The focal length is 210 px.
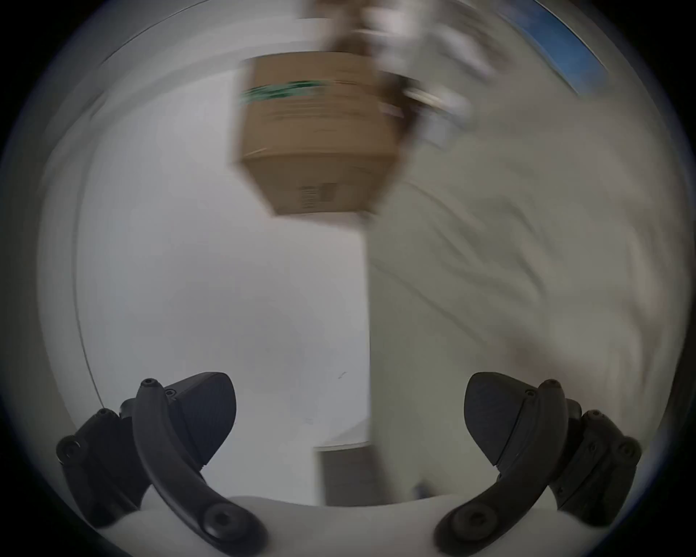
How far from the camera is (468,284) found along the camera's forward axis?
0.365m

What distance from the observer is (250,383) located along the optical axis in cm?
104.2

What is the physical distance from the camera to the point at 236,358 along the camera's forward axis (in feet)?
3.360

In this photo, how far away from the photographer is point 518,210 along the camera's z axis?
0.230 metres

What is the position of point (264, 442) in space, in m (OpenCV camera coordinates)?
(-0.581, 1.138, 1.061)

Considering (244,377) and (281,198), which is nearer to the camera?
(281,198)

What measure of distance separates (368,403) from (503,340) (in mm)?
1056

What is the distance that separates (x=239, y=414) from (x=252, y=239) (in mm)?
1116

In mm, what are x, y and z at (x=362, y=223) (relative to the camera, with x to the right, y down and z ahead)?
(83, -309, 1131)

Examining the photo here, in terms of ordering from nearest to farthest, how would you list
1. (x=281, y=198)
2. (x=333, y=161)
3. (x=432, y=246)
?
(x=432, y=246), (x=333, y=161), (x=281, y=198)

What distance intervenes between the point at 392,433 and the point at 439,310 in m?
0.600

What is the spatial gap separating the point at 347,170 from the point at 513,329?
2.007 feet

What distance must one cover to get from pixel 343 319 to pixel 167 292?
1.088m

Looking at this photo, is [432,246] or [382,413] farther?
[382,413]

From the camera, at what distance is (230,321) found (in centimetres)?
101.3

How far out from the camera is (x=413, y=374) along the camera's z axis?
0.580 metres

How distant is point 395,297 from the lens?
2.472ft

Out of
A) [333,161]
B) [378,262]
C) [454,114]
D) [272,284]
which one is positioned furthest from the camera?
[272,284]

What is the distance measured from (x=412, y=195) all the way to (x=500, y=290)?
40.1cm

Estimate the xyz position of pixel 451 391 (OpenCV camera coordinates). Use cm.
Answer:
(23.5, 25.4, 38.3)

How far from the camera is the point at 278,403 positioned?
1073 millimetres

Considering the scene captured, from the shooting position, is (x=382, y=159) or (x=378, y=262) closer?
(x=382, y=159)

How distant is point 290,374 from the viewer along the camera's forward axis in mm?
1081
